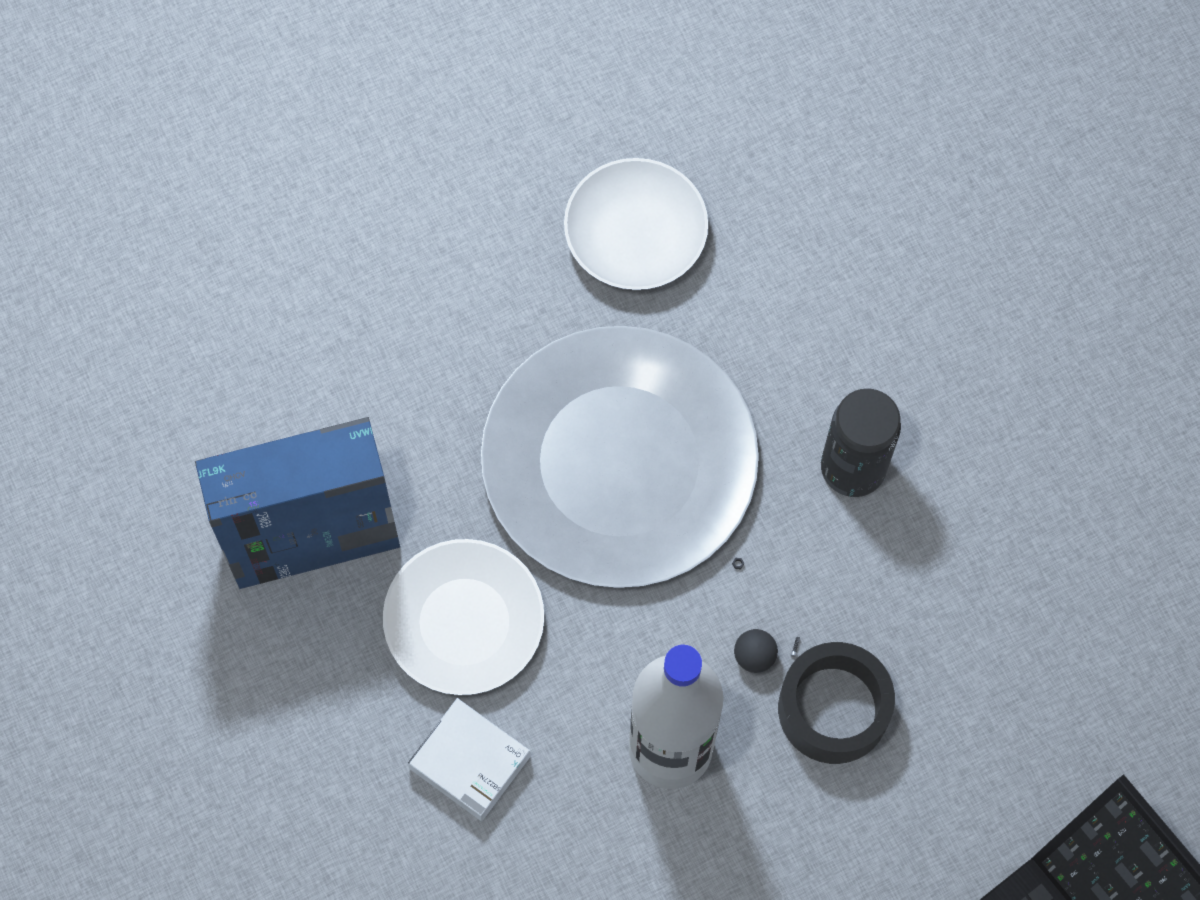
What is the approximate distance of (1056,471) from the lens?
2.373m

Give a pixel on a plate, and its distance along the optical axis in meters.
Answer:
(463,616), 2.318 meters

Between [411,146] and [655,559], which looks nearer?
[655,559]

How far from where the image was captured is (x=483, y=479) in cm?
236.6

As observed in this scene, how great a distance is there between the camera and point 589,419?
238.3 cm

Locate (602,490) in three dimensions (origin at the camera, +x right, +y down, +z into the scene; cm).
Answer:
(0.2, 3.8, 235.9)

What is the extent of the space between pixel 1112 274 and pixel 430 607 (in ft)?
2.409

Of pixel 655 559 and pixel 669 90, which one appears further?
pixel 669 90

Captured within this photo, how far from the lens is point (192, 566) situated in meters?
2.336

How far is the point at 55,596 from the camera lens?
2326 mm

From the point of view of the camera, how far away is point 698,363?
238.7cm

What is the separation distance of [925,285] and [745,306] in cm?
17.6

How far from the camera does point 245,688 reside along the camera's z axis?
2.298 meters

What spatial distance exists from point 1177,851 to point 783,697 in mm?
377

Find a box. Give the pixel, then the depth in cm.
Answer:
[469, 759], 224.9 cm

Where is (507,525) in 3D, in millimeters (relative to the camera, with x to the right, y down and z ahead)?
(-85, 70, 2329)

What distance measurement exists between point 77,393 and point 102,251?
0.148 m

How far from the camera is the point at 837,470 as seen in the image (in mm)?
2310
